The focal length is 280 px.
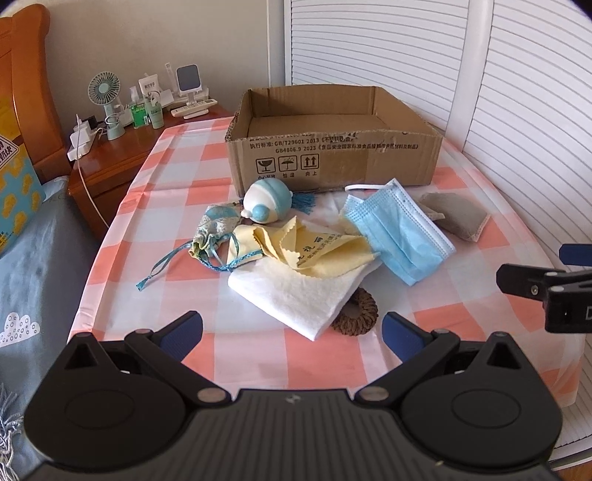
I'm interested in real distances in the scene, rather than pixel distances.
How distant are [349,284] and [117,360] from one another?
0.553 feet

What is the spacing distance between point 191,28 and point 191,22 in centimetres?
2.6

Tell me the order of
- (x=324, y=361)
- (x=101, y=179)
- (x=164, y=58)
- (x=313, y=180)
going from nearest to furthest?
(x=324, y=361) → (x=313, y=180) → (x=101, y=179) → (x=164, y=58)

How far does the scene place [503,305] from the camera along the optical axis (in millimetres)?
208

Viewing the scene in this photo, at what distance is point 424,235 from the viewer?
219 mm

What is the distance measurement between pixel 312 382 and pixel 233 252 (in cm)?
13.0

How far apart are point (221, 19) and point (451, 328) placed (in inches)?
43.33

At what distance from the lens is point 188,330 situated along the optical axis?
120mm

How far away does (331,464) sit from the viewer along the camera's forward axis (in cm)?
3.9

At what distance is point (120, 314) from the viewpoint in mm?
218

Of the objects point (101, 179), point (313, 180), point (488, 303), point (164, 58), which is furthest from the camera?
point (164, 58)

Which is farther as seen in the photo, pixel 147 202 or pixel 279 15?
pixel 279 15

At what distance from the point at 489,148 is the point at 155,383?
57.7cm

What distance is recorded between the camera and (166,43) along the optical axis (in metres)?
0.68

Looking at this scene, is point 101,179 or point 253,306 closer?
point 253,306

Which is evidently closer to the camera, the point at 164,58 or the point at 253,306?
the point at 253,306

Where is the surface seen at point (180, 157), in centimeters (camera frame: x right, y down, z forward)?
(-18.3, -14.9, 40.7)

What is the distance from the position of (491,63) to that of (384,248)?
433 millimetres

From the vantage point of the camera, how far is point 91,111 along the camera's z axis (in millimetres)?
682

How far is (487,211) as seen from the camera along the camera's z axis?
30.0 centimetres

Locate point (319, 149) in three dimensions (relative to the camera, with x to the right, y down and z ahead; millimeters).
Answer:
(29, -107, 283)

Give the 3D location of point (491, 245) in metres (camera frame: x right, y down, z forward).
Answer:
(0.234, -0.004, 0.261)

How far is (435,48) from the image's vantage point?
1.359 feet
